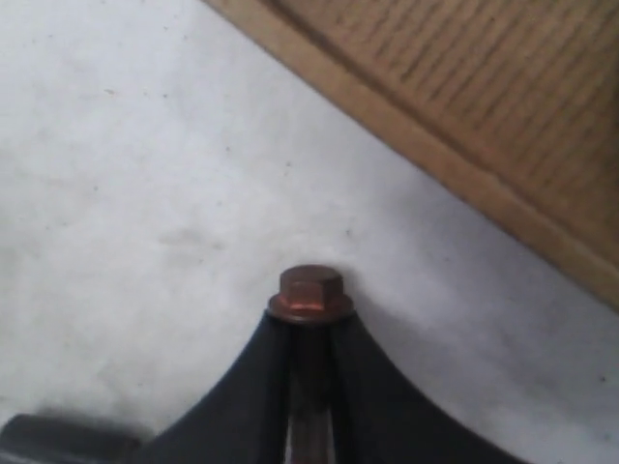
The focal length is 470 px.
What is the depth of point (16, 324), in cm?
13.5
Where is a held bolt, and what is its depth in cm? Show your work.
Pixel: (309, 293)
Edge pixels: (276, 294), (346, 294)
Size in pixels = 346 - 276 = 70 px
Physical size ≈ 1.8 cm
Distance = focal length · physical size / size in pixels = 470 · 1.8 / 70 = 12.1 cm
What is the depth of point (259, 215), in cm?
12.5
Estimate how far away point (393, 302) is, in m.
0.125
